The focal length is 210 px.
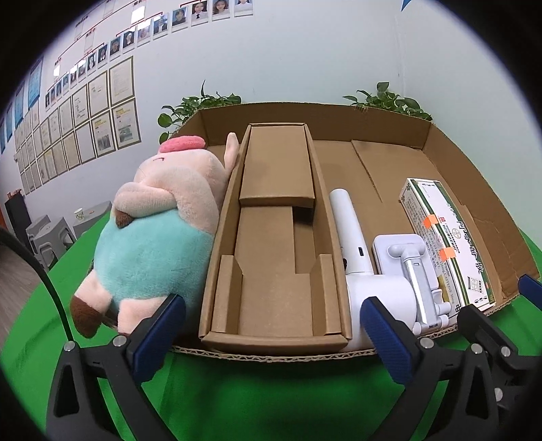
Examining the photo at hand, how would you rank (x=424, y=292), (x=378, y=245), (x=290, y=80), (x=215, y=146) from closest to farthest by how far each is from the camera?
(x=424, y=292), (x=378, y=245), (x=215, y=146), (x=290, y=80)

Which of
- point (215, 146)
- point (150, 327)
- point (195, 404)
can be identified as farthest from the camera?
point (215, 146)

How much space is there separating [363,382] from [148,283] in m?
0.167

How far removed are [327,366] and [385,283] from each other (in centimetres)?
8.0

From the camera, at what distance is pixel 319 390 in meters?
0.114

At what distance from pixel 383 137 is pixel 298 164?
0.243 metres

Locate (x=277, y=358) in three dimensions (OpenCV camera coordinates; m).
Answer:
(0.003, 0.071, 0.091)

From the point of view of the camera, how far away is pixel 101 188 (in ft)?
4.440

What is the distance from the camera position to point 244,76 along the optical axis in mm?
968

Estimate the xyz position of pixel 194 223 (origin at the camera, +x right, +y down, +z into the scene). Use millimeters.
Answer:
(-46, 1, 121)

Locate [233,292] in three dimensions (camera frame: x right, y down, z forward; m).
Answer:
(-0.023, 0.043, 0.119)

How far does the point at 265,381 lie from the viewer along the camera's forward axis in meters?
0.124

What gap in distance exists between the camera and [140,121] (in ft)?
3.615

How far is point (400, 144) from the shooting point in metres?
0.333

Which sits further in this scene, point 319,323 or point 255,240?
point 255,240

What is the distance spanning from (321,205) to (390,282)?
7.9 centimetres

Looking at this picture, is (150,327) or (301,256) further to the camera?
(301,256)

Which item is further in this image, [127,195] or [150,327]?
[127,195]

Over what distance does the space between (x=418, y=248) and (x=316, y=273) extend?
119mm

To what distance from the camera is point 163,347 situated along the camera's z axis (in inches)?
2.89

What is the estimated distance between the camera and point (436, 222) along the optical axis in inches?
6.46

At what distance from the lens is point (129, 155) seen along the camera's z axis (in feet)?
4.013

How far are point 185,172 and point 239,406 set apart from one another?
0.565 feet
